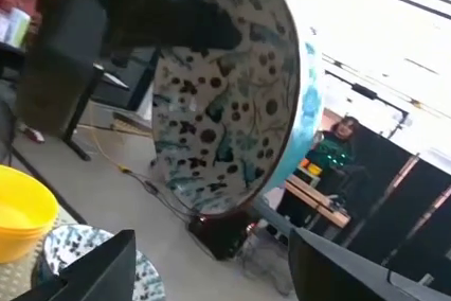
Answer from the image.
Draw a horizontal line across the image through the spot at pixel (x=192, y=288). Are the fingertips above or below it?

above

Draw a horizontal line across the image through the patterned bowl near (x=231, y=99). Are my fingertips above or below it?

below

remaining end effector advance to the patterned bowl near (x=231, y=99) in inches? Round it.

5

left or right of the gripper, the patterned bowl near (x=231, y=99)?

right

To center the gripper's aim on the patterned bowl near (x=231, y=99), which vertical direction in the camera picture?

up

